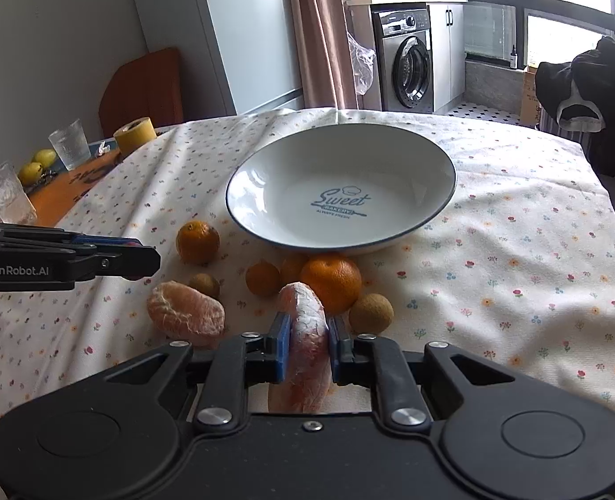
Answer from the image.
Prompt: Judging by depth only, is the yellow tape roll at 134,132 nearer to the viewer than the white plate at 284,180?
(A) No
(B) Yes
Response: (A) No

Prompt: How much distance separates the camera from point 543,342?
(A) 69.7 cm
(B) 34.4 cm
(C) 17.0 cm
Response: (C) 17.0 cm

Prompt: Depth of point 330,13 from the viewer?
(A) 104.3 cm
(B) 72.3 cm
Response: (A) 104.3 cm

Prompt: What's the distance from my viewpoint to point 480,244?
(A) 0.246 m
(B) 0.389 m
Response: (A) 0.246 m

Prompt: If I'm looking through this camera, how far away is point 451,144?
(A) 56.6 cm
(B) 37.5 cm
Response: (B) 37.5 cm

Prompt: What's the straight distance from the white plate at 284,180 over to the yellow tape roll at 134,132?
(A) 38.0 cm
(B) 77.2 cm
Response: (A) 38.0 cm

